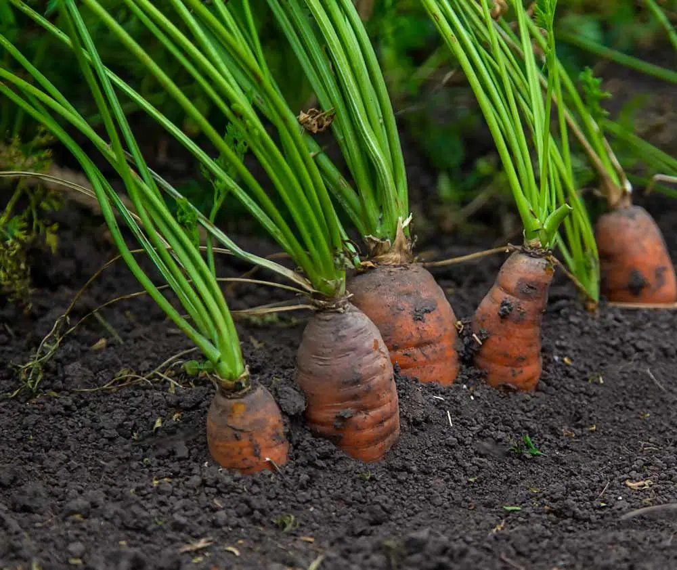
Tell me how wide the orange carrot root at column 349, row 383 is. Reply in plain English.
The orange carrot root at column 349, row 383 has a width of 3.6 cm.
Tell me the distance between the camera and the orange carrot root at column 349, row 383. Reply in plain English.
The orange carrot root at column 349, row 383 is at a depth of 53.0 cm.
